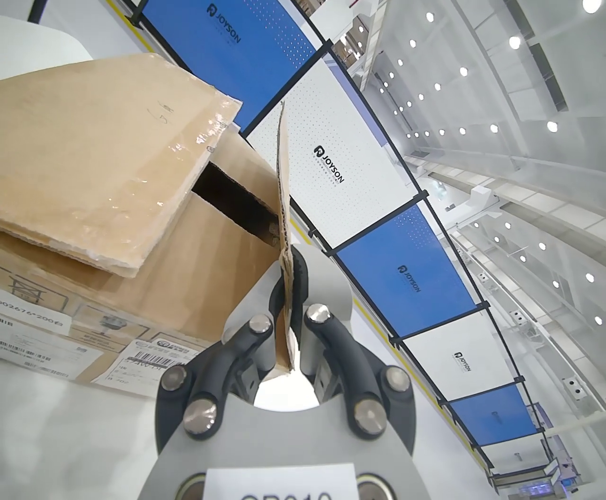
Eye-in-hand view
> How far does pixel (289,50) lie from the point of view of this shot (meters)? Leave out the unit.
1.826
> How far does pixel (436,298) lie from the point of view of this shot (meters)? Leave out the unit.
2.578
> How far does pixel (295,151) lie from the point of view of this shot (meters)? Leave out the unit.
2.235
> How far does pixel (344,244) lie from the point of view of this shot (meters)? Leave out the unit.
2.548
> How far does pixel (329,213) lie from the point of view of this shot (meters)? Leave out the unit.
2.441
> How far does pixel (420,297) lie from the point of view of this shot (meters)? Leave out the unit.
2.617
